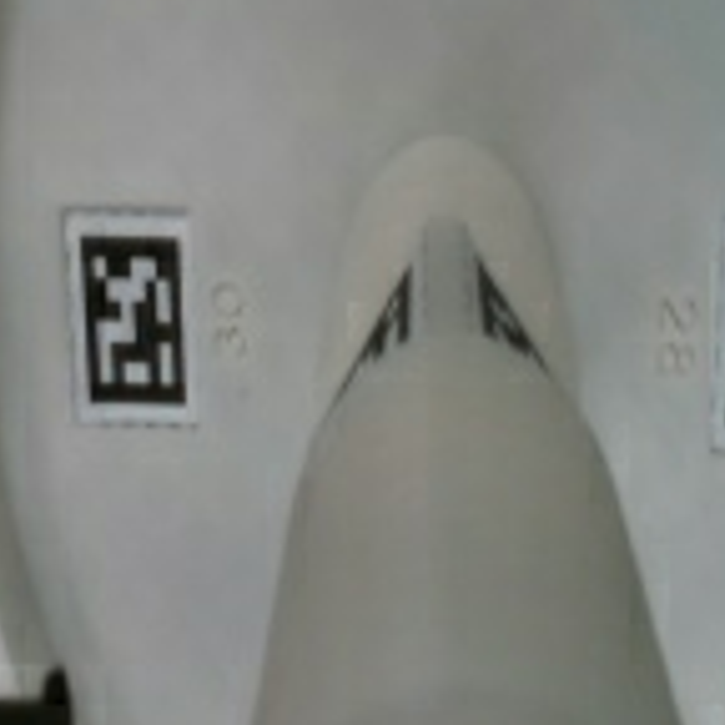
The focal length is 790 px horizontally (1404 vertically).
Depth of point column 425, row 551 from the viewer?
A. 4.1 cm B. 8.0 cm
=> B.
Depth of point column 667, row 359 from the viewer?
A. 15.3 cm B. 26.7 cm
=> A.
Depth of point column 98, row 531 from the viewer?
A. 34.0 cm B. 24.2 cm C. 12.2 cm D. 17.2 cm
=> D.
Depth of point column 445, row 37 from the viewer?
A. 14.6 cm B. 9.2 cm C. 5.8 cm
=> A.
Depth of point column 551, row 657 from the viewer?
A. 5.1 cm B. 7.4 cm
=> B.
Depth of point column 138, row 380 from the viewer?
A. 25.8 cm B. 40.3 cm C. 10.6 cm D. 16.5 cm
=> D.
